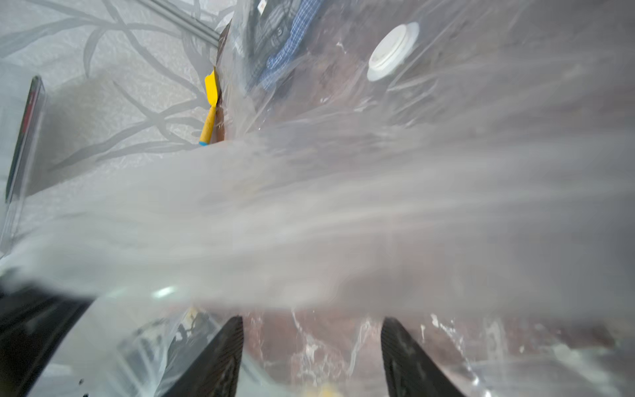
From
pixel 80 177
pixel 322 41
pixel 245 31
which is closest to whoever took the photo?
pixel 322 41

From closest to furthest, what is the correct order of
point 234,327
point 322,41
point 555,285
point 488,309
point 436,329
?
1. point 234,327
2. point 555,285
3. point 488,309
4. point 436,329
5. point 322,41

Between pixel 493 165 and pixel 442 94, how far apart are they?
71 mm

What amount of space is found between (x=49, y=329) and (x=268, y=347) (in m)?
0.259

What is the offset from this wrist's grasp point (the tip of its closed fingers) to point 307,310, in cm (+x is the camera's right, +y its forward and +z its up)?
(-0.6, 17.9, -7.6)

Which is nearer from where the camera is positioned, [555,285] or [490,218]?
[555,285]

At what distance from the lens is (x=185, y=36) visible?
2.260 feet

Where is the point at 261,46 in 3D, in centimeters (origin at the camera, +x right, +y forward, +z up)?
(-8.5, 38.2, 24.4)

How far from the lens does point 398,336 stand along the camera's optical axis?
0.080 m

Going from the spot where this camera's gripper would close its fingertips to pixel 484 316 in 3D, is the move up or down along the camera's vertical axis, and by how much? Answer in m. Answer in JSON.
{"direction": "down", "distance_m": 0.024}

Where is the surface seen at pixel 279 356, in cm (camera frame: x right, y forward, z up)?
(-4.3, 30.1, -19.7)

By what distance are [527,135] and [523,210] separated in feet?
0.155

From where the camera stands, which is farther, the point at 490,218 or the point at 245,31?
the point at 245,31

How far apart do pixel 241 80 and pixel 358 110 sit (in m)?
0.297

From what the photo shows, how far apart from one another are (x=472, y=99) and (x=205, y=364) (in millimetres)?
224

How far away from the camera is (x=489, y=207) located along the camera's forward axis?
157mm

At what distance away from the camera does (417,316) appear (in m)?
0.182

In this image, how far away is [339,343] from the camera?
0.768ft

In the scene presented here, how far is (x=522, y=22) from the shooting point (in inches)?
6.15

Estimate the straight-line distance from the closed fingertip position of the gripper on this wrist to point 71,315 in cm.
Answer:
13.4

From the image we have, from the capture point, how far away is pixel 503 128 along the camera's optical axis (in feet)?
0.515

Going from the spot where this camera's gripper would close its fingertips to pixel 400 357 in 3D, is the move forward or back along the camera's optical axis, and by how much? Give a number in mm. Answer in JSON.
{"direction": "back", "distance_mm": 19}

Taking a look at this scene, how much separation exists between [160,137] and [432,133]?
73.0 cm

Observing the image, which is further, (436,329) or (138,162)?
(138,162)

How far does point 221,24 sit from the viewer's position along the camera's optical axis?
0.694 meters

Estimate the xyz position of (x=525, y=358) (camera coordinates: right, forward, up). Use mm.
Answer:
(131, 136, -90)

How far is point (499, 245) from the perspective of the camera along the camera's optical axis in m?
0.151
